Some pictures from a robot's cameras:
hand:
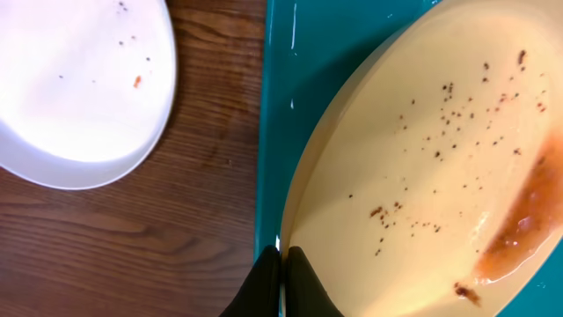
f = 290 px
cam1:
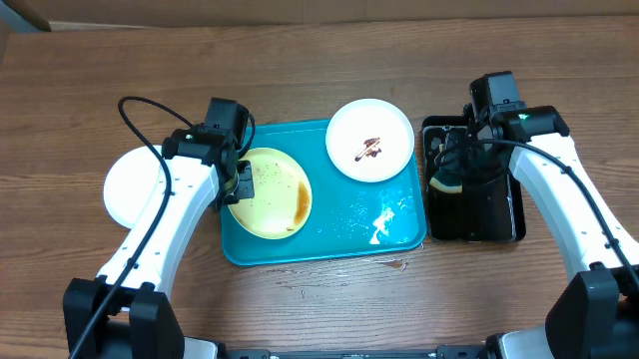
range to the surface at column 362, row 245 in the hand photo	0.124 meters
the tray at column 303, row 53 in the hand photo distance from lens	0.173 meters
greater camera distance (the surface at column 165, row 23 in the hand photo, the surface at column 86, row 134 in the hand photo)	the surface at column 86, row 134 in the hand photo
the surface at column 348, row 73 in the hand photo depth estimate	0.172 meters
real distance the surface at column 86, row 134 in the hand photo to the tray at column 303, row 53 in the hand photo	0.170 meters
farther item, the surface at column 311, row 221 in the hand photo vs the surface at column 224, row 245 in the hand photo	the surface at column 224, row 245 in the hand photo
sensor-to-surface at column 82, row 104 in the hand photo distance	0.204 meters
